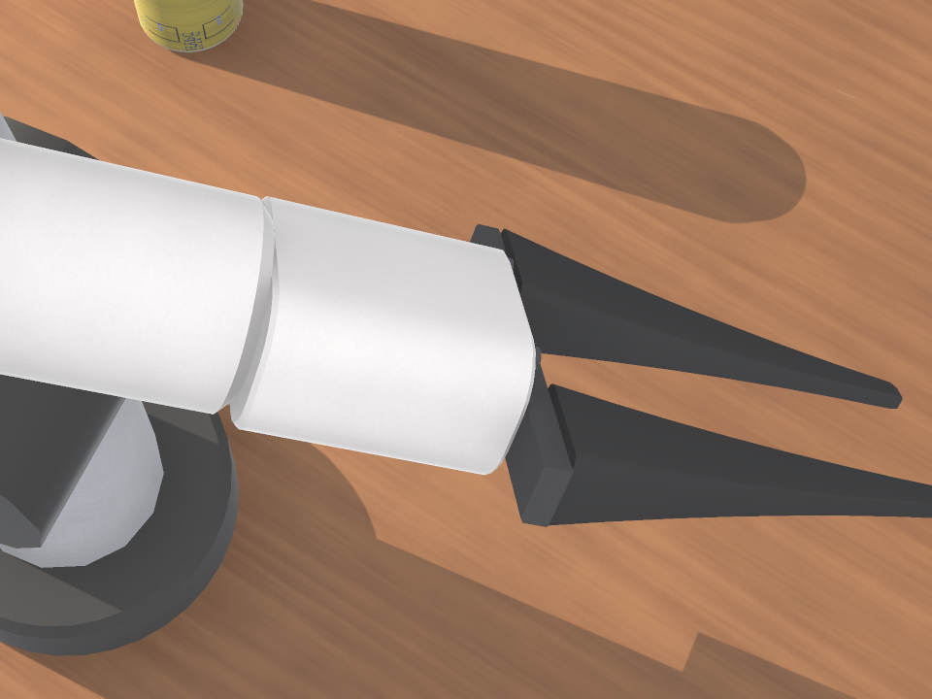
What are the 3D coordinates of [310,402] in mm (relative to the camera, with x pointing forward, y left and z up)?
(340, 30, -10)

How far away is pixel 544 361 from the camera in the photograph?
0.821 m

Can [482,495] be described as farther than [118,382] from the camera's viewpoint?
Yes

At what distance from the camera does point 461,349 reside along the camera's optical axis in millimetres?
344

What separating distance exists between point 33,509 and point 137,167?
0.308m

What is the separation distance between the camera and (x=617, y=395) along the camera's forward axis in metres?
0.814

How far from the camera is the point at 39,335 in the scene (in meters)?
0.328

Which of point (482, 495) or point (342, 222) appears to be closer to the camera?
point (342, 222)

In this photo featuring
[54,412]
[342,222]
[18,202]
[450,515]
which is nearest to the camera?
[18,202]

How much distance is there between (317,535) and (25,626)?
13.2 centimetres

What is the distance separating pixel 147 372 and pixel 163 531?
16.64 inches

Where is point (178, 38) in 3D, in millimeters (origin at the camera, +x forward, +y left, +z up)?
(876, 142, 154)

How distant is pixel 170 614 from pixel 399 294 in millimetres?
441

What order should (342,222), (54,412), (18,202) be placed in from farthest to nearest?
(54,412)
(342,222)
(18,202)

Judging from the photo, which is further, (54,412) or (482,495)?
(482,495)

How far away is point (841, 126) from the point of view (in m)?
0.876

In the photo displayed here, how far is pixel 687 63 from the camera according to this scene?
2.924ft

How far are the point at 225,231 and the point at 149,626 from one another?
1.468ft

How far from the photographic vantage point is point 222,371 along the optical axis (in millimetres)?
338

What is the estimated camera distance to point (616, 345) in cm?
39.7

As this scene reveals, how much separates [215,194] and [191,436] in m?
0.432

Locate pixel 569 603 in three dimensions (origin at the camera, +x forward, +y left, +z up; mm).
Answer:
(772, -45, -111)

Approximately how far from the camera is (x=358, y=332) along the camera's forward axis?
33.8cm
